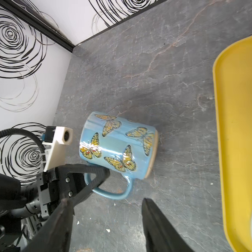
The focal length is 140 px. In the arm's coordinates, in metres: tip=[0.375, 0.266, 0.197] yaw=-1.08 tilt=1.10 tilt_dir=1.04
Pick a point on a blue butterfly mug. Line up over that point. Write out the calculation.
Blue butterfly mug: pixel (117, 148)
Going straight down, the gripper lands at: (192, 194)
Gap right in the picture ≈ -0.049 m
Gap up in the picture ≈ 0.057 m
Picture right, in the arm's axes = (cos(yaw), sin(yaw)) = (cos(-1.08), sin(-1.08)) = (0.471, -0.882)
Picture up, in the arm's axes = (-sin(yaw), cos(yaw)) = (0.882, 0.471)
Move = gap right · picture right + gap up · picture up = -0.049 · (0.471, -0.882) + 0.057 · (0.882, 0.471) = (0.027, 0.070) m
Target = tip + move = (0.375, 0.266) + (0.027, 0.070) = (0.402, 0.336) m
Distance to move = √(0.027² + 0.070²) = 0.075 m
Lined up before moving (within 0.02 m)? 0.075 ≥ 0.02, so no
